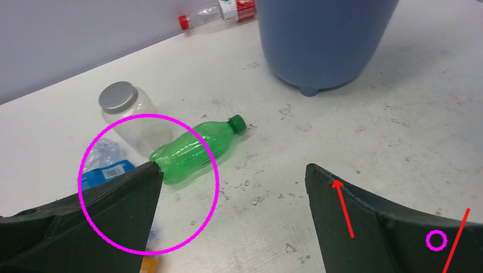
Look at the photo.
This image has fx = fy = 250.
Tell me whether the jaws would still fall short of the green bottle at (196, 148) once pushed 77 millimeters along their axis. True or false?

true

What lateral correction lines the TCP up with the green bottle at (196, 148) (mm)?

left: 63

